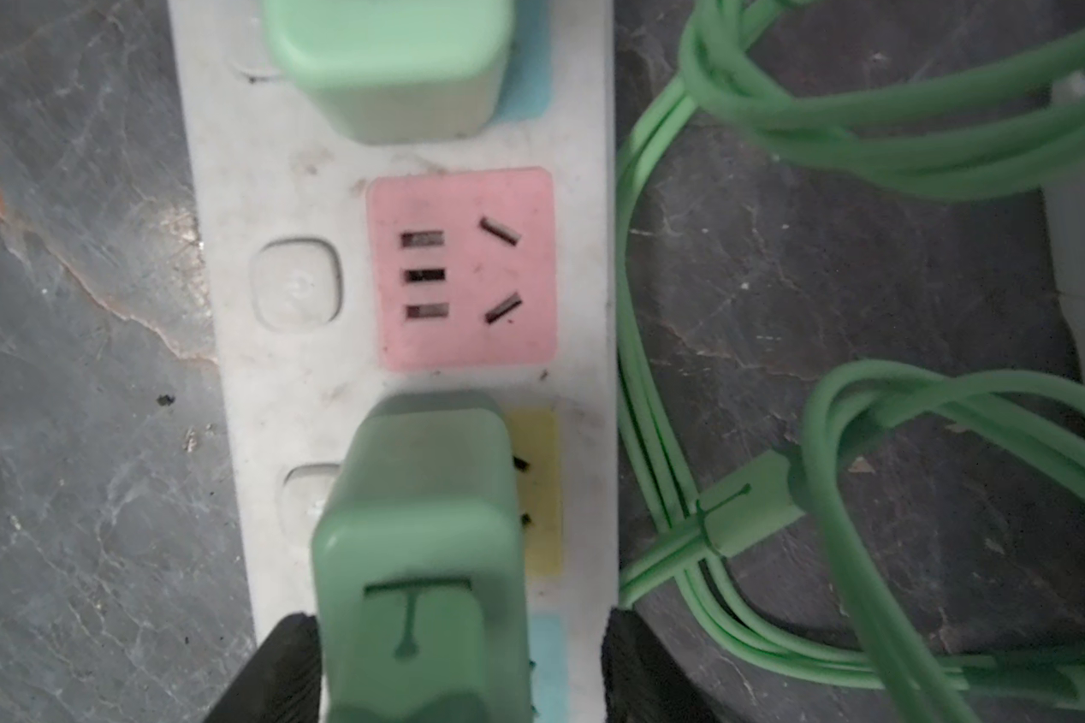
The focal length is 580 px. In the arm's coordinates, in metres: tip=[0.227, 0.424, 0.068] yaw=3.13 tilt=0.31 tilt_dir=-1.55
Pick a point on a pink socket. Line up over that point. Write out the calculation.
Pink socket: pixel (460, 267)
Spot straight below the gripper: (459, 502)
Offset right in the image ≈ 0.000 m
Offset up in the image ≈ 0.059 m
Image right, in the arm's axes = (cos(yaw), sin(yaw)) = (cos(3.13), sin(3.13)) = (-1.000, 0.012)
Image up, in the arm's axes = (-sin(yaw), cos(yaw)) = (-0.012, -1.000)
Move = offset right · image right + offset up · image up = 0.000 · (-1.000, 0.012) + 0.059 · (-0.012, -1.000) = (-0.001, -0.059) m
New position = tip + move = (0.227, 0.424) + (-0.001, -0.059) = (0.226, 0.365) m
Length of the move = √((-0.001)² + (-0.059)²) = 0.059 m
Lined up already (within 0.02 m)? 0.059 ≥ 0.02, so no
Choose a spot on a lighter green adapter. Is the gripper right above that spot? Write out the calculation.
Lighter green adapter: pixel (386, 15)
Spot straight below the gripper: (459, 502)
Offset right in the image ≈ -0.007 m
Offset up in the image ≈ 0.084 m
Image right, in the arm's axes = (cos(yaw), sin(yaw)) = (cos(3.13), sin(3.13)) = (-1.000, 0.012)
Image up, in the arm's axes = (-sin(yaw), cos(yaw)) = (-0.012, -1.000)
Move = offset right · image right + offset up · image up = -0.007 · (-1.000, 0.012) + 0.084 · (-0.012, -1.000) = (0.006, -0.084) m
New position = tip + move = (0.227, 0.424) + (0.006, -0.084) = (0.233, 0.340) m
Length of the move = √(0.006² + (-0.084)²) = 0.084 m
Lined up (within 0.02 m)? 0.084 ≥ 0.02, so no
